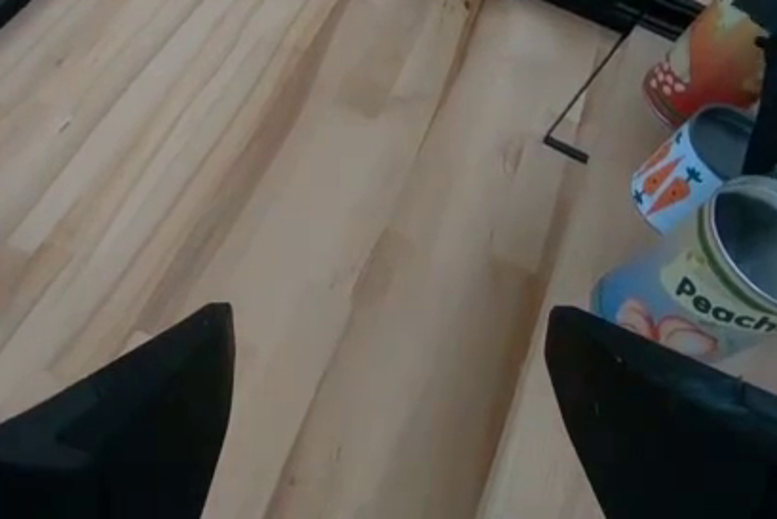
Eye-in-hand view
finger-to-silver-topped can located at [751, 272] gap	0.225m
